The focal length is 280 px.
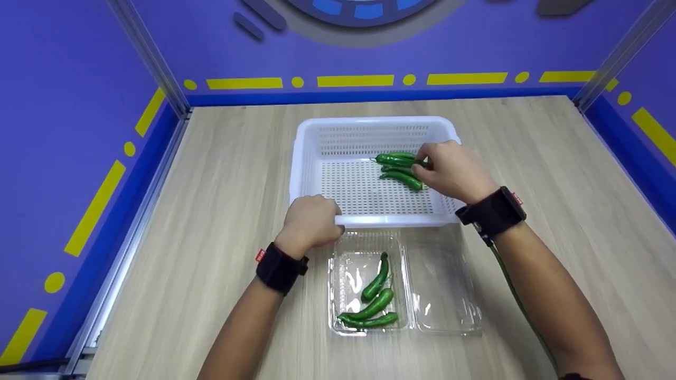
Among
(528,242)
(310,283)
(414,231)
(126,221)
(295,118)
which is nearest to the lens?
(528,242)

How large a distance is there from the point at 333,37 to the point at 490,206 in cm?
56.8

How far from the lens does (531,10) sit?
0.651m

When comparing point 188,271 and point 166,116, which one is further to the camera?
point 166,116

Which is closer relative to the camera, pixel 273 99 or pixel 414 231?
pixel 414 231

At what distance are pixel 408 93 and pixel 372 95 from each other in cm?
10.6

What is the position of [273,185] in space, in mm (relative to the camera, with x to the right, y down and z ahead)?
(-146, 1, 674)

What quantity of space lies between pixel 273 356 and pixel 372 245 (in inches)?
10.47

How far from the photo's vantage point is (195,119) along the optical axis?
0.804 meters

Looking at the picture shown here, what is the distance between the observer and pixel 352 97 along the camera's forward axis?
0.834 metres

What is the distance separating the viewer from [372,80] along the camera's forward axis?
0.799 meters

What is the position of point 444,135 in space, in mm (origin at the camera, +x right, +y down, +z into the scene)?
(245, -110, 623)

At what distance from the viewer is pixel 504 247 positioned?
0.394m

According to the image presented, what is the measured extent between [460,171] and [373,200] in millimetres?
244

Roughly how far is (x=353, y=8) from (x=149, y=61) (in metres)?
0.544

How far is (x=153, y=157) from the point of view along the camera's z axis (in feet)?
2.484

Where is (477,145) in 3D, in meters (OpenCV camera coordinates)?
(0.377, -0.105, 0.734)

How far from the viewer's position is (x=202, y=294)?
1.737 feet

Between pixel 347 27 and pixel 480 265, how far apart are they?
2.036 ft

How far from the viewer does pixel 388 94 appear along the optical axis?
82.5 cm

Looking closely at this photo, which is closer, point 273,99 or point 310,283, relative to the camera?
point 310,283

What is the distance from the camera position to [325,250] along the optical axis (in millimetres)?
571

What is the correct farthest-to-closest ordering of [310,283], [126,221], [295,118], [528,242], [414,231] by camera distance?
[295,118] → [126,221] → [414,231] → [310,283] → [528,242]
